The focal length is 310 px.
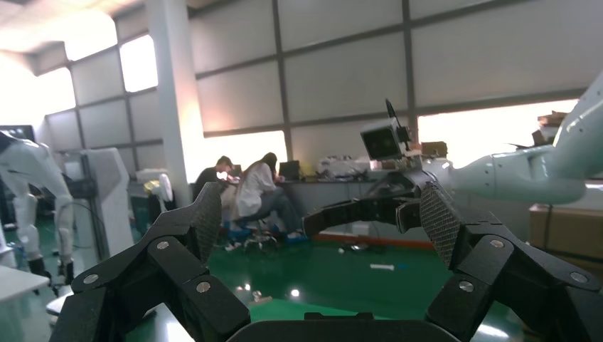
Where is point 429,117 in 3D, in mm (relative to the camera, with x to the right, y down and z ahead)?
(1101, -492, 2678)

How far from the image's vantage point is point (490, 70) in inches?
95.34

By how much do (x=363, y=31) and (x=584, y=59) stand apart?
165.9 cm

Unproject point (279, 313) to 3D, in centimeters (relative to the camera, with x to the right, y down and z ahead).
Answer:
(-6.9, 41.3, 91.6)

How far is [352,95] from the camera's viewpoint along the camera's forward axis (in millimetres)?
3021

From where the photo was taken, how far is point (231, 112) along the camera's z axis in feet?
12.074

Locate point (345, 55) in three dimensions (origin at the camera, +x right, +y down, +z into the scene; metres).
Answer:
(0.419, -1.139, 2.966)

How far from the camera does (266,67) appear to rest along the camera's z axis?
3.369 meters

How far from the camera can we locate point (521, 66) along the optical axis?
2.325m

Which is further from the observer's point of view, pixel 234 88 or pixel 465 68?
pixel 234 88

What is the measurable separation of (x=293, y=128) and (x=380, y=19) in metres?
1.352

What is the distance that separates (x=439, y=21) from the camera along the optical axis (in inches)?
99.62

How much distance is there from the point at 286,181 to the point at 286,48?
1.424m

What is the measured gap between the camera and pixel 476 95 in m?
2.495

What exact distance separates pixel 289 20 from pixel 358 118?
1239mm

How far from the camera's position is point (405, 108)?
9.200 feet

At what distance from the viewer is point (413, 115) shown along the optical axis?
2777 mm

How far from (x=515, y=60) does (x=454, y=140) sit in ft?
2.377

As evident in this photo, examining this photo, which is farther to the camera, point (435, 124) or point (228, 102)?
point (228, 102)

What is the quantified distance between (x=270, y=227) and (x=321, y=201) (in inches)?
25.33

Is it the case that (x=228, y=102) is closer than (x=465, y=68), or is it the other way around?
(x=465, y=68)
